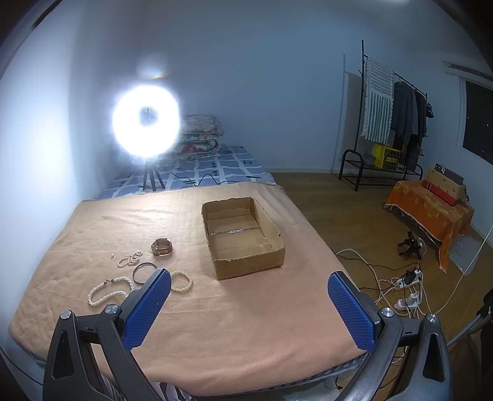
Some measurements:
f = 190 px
Measured across, the cardboard box at (245, 241) comes to 19.2cm.
The camera's distance to the clothes rack at (397, 171) comes out to 181.0cm.
The picture puts the tan blanket at (269, 328) at a depth of 31.1cm.
Of the power strip at (399, 284) and the blue checked bedsheet at (231, 164), the one farther from the camera is the blue checked bedsheet.
